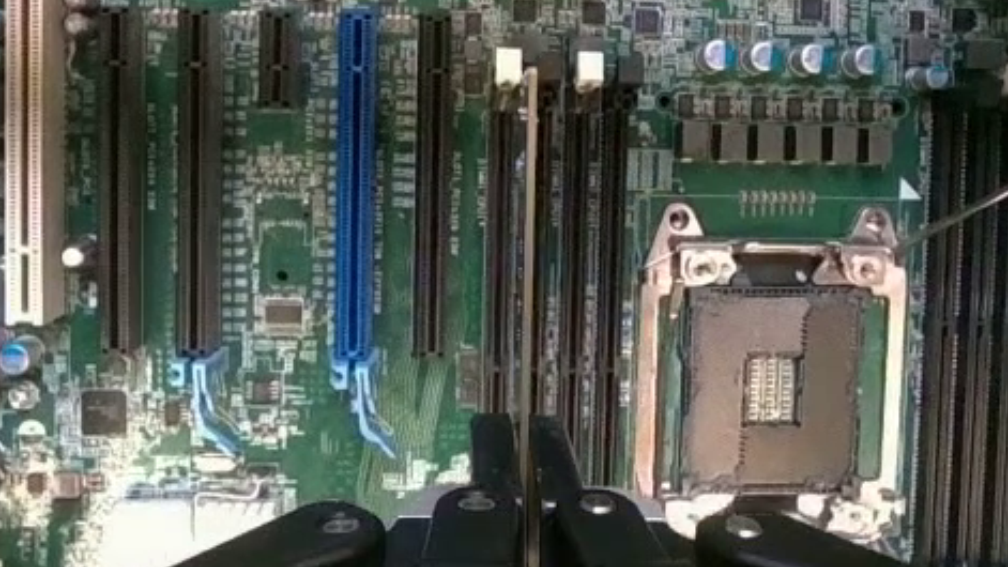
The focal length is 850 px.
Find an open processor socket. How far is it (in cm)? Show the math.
Position in the image: (771, 377)
Edges: (635, 369), (903, 375)
Size in the image = sqrt((903 - 635)**2 + (375 - 369)**2) = 268 px
Physical size ~ 7.7 cm
Distance = focal length * physical size / size in the image = 850 * 7.7 / 268 = 24.4 cm
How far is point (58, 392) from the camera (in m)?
0.22
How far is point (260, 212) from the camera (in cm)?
22.5
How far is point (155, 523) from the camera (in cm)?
22.1
